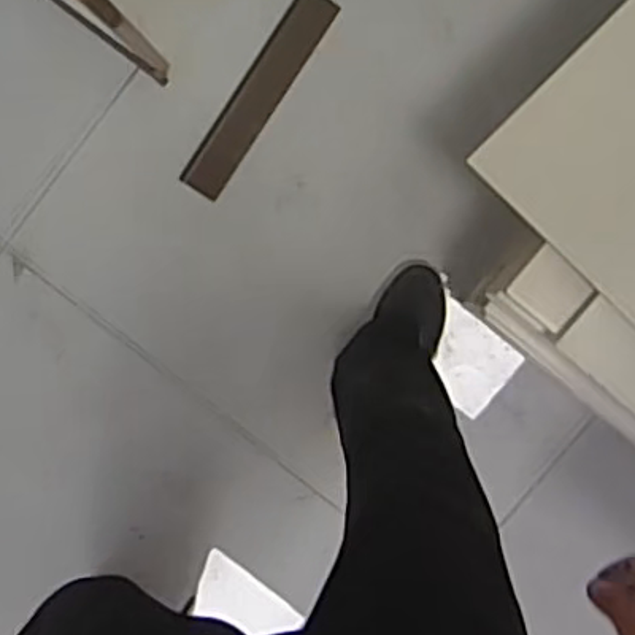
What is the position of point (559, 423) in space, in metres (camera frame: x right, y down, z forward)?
(0.339, 0.148, 1.276)

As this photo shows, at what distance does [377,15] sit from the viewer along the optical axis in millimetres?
1219

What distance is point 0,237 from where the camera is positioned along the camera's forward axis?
1.246 m

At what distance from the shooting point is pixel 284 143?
4.059 feet

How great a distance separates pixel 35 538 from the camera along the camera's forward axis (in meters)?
1.314

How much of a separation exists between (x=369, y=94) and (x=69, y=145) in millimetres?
421

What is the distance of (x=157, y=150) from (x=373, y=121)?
302 millimetres

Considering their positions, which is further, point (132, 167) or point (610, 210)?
point (132, 167)

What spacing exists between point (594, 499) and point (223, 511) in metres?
0.525

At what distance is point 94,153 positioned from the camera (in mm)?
1222

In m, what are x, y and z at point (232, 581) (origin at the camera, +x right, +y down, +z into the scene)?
(-0.121, 0.374, 1.264)

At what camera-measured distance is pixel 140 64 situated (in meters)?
1.187

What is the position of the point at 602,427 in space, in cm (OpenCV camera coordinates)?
(38.9, 15.1, 124.6)

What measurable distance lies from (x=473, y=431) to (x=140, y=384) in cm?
48.9

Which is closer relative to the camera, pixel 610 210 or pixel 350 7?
pixel 610 210

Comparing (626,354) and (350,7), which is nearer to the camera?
(626,354)

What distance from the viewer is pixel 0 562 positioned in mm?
1320

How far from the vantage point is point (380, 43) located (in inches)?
48.09

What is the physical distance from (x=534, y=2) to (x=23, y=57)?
27.53 inches

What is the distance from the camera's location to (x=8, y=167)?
1227 mm

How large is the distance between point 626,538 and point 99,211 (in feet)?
2.772
